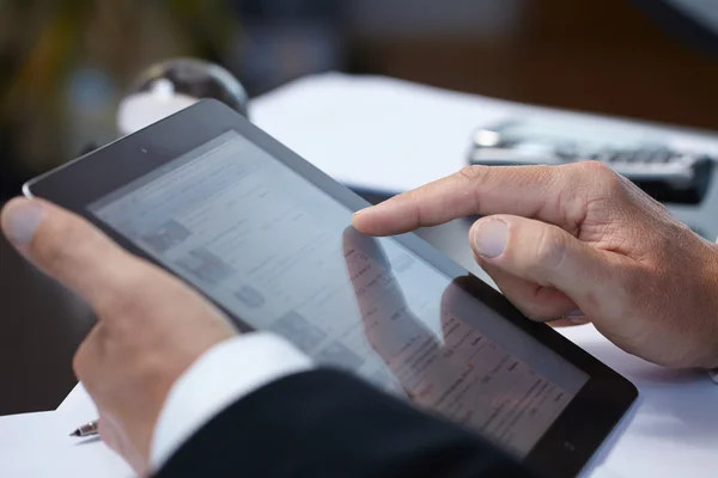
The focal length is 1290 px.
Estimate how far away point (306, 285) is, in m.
0.466
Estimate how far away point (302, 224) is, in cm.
49.2
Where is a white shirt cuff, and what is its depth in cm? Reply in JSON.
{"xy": [220, 386], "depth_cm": 39.3}
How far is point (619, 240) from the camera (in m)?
0.519
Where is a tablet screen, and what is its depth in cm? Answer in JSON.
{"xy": [340, 289], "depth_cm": 47.3}
